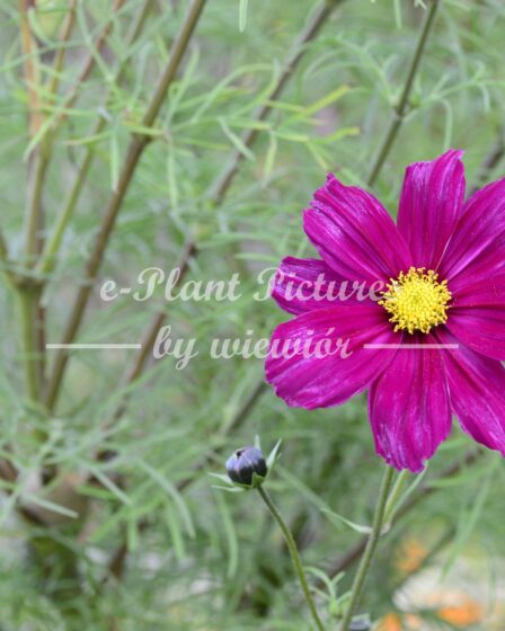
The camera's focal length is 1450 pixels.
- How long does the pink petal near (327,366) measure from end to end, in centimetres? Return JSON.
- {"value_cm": 3}
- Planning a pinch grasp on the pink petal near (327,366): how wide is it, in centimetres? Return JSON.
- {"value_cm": 2}
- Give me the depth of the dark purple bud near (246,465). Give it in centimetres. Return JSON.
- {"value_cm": 36}
